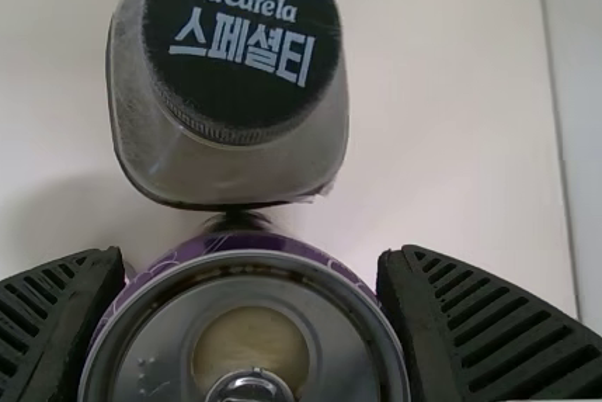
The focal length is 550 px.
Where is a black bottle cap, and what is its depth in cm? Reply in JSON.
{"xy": [242, 20], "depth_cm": 10.5}
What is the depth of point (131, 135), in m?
0.142
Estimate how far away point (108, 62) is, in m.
0.147
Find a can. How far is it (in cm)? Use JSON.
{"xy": [244, 392], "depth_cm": 9.0}
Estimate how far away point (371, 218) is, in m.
0.281
